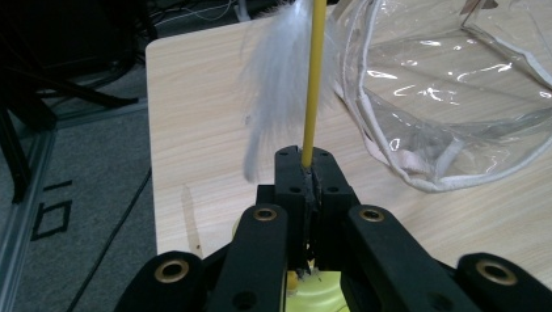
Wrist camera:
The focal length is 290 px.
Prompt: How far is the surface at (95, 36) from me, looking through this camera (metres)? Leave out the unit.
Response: 1.290

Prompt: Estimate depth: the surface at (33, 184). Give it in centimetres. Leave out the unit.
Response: 104.3

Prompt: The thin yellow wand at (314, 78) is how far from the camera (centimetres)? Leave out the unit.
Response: 8.7

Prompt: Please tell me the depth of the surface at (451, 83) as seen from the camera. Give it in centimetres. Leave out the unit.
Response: 35.4

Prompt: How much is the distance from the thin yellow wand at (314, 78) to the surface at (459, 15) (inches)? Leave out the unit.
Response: 17.8

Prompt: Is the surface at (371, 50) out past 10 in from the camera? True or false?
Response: true

